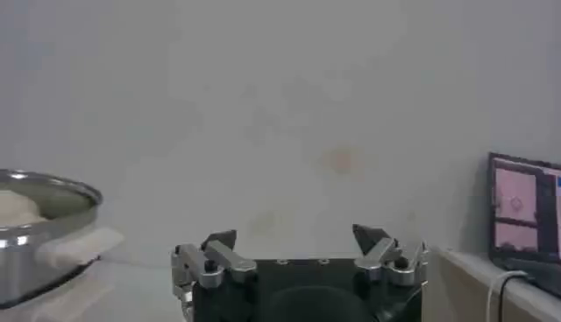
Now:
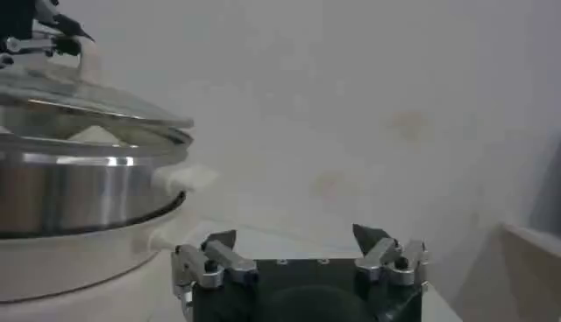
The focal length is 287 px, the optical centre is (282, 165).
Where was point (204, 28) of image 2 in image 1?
[136, 78]
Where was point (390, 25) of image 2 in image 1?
[314, 71]
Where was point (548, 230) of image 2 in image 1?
[476, 251]
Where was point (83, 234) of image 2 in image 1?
out of view
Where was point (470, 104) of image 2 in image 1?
[394, 139]
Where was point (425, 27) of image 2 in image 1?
[346, 71]
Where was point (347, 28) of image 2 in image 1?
[274, 74]
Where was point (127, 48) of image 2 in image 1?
[57, 99]
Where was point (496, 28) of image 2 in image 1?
[409, 70]
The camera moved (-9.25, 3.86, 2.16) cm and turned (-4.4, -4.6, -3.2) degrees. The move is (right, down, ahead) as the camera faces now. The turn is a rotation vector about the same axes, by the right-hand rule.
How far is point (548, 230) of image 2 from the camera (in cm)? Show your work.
Match in image 1: (476, 251)
Lens distortion: small
Without the rotation = (476, 251) rotated by (4.4, 4.6, 3.2) degrees = (502, 243)
Shift in x = 502 - 548 = -46 px
Pixels from centre = 502 - 282 = 220 px
Depth = (focal length · move right - pixels from centre · move ahead) / shift = (287 · (-9.25) - 220 · 2.16) / (-46) = (-2654.75 - 475.2) / (-46) = -3129.95 / (-46) = 68.0 cm
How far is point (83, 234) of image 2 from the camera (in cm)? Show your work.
Match in image 1: out of view, so can't triangulate
Estimated depth ≈ 23.0 cm
